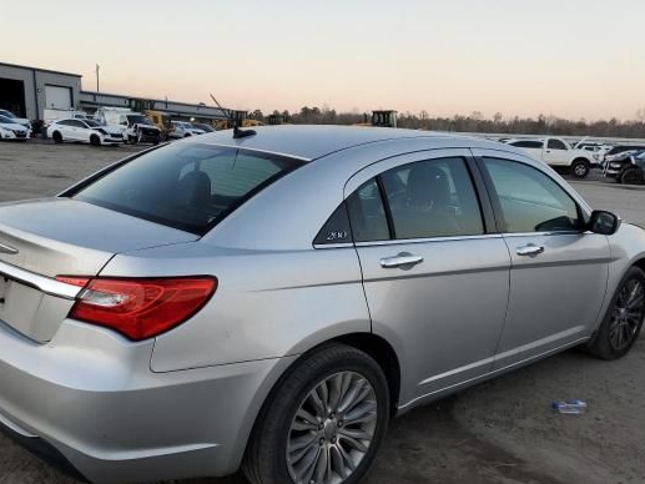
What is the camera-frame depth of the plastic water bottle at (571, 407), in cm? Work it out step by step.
Opposite edges: (552, 407), (587, 407)
Physical span across the line of sight ≈ 22.7 cm
Apparent span = 587 − 552 = 35 px
Focal length ≈ 640 px
Distance = focal length × physical span ÷ apparent span = 640 × 22.7 ÷ 35 = 415.1 cm
